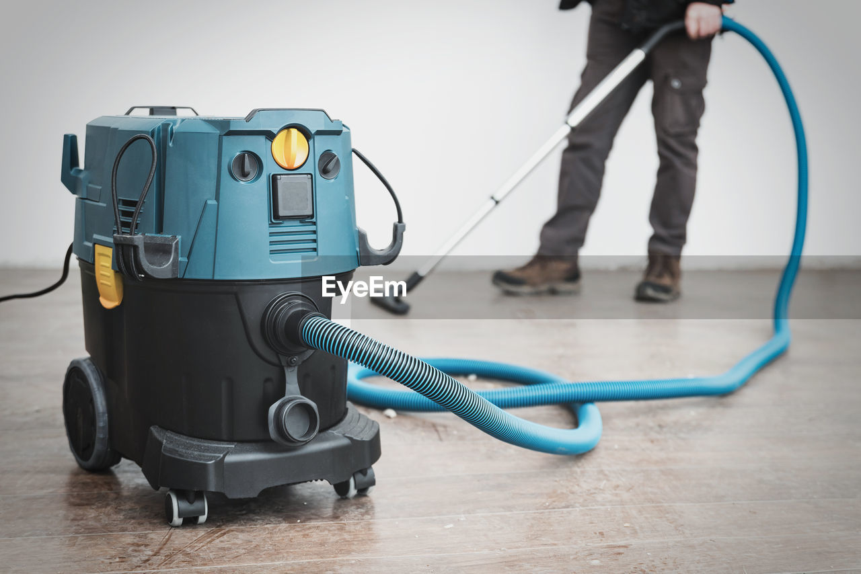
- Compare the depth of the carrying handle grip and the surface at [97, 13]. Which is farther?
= surface at [97, 13]
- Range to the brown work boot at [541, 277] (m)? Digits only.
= 3.83
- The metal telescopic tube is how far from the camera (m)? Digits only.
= 3.24
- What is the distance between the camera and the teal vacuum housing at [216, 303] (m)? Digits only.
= 1.89
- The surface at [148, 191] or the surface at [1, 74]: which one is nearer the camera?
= surface at [148, 191]
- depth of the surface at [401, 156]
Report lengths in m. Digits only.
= 4.12
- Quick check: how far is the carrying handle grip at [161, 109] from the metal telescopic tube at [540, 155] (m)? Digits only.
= 1.38
